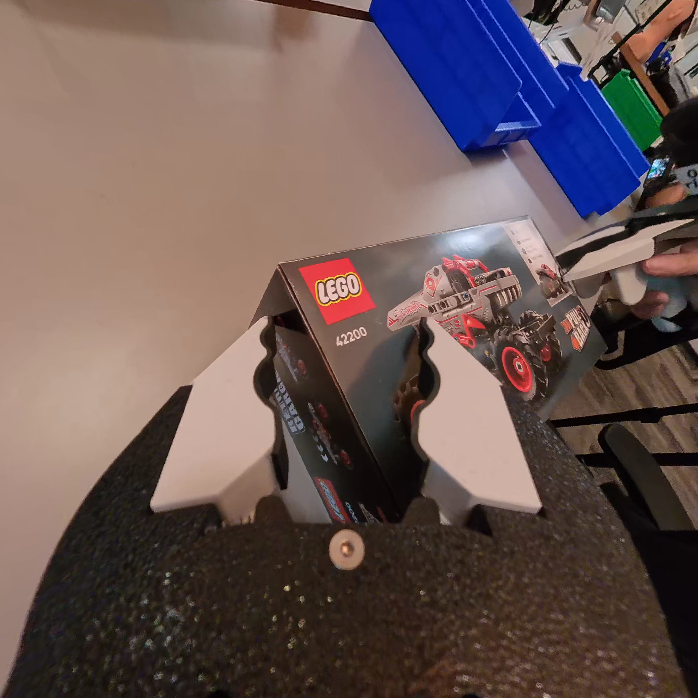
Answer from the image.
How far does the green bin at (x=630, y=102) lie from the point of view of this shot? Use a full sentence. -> Seen from the camera, the green bin at (x=630, y=102) lies at a depth of 1104mm.
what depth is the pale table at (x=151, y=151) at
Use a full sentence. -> The pale table at (x=151, y=151) lies at roughly 216mm from the camera.
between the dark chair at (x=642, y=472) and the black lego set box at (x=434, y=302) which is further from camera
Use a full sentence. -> Of the dark chair at (x=642, y=472) and the black lego set box at (x=434, y=302), the more distant from the viewpoint is the dark chair.
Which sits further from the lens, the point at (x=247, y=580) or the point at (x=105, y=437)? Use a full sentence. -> Looking at the point at (x=105, y=437) and the point at (x=247, y=580), the one further back is the point at (x=105, y=437).
